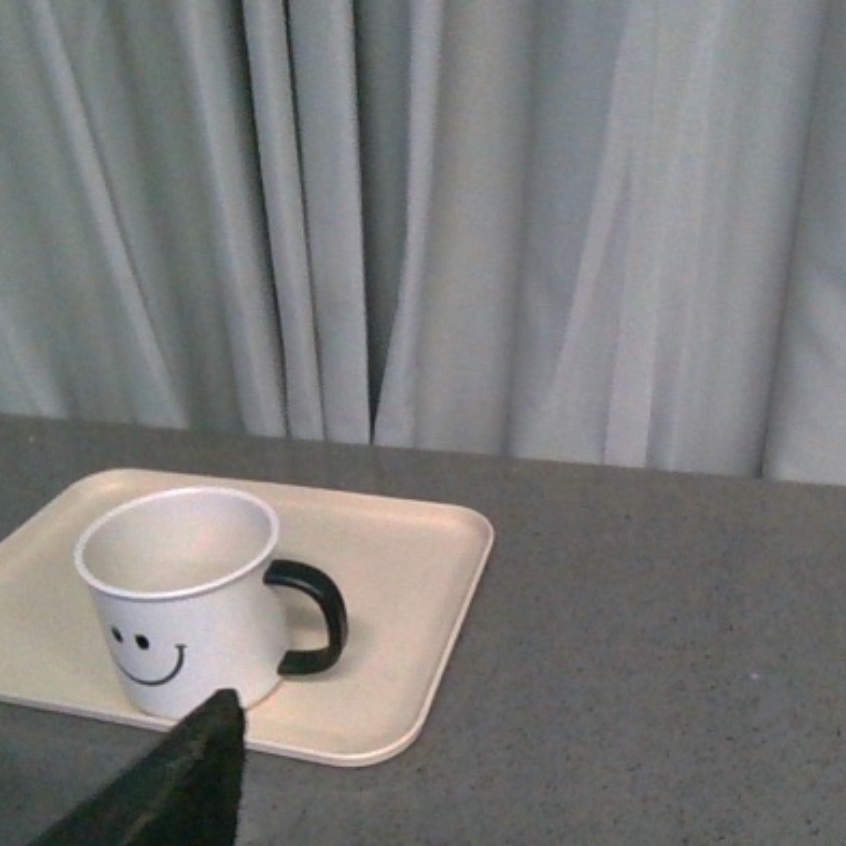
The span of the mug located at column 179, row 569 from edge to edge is 92 mm.
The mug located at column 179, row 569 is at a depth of 452 mm.
